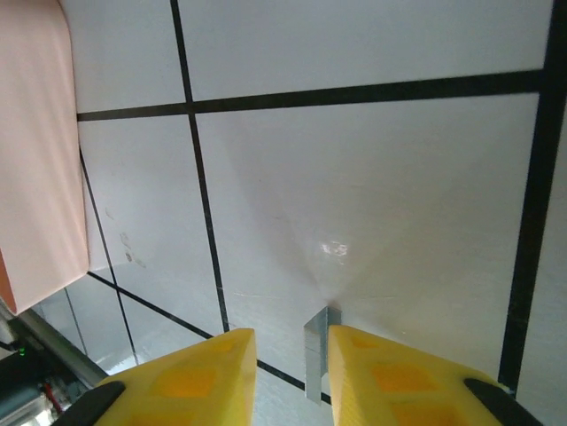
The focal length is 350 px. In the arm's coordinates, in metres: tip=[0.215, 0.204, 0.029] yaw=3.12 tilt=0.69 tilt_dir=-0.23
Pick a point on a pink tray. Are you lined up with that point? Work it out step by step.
Pink tray: pixel (35, 152)
Where the gripper would land, going straight down: (318, 322)
Offset right in the image ≈ -0.148 m
Offset up in the image ≈ 0.041 m
Image right, in the arm's axes = (cos(yaw), sin(yaw)) = (cos(3.12), sin(3.12)) = (-1.000, 0.022)
Image up, in the arm's axes = (-sin(yaw), cos(yaw)) = (-0.022, -1.000)
Move = offset right × image right + offset up × image up = -0.148 × (-1.000, 0.022) + 0.041 × (-0.022, -1.000) = (0.147, -0.044) m
Target = tip + move = (0.215, 0.204) + (0.147, -0.044) = (0.362, 0.160) m
Length of the move = √(0.147² + (-0.044)²) = 0.153 m
Lined up (within 0.02 m)? 0.153 ≥ 0.02, so no
